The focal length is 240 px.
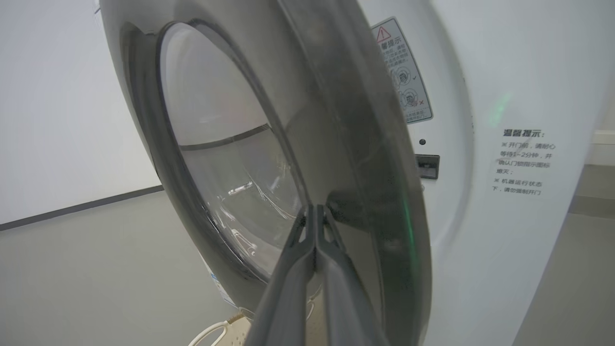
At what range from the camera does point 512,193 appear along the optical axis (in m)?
0.14

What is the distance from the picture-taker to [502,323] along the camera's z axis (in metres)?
0.18

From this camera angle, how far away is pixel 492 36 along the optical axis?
4.79 inches

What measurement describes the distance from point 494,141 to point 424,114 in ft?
0.15

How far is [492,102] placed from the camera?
133 mm

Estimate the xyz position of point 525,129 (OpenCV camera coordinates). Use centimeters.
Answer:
(12.3, -2.4, 12.9)

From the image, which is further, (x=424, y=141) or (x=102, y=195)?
(x=102, y=195)

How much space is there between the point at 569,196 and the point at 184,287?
822 millimetres

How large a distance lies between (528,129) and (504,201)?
0.155ft

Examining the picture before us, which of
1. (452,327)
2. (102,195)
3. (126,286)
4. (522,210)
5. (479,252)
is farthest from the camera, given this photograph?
(102,195)

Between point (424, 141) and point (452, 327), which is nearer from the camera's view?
point (424, 141)

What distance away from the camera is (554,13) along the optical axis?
106mm

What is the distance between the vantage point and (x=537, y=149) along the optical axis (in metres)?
0.13

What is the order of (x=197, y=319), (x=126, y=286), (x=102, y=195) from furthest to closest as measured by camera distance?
1. (x=102, y=195)
2. (x=126, y=286)
3. (x=197, y=319)

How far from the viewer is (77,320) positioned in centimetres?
60.9

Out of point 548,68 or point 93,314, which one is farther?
point 93,314

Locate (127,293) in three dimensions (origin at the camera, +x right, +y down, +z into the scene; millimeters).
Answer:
(-541, 369, 686)

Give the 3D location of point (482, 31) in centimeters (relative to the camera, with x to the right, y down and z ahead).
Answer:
(9.4, -7.5, 12.3)

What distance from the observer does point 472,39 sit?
0.13 metres

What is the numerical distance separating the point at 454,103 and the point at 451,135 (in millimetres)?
23

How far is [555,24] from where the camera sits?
0.351 ft

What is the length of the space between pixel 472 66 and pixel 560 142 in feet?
0.21

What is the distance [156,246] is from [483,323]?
1.02 metres
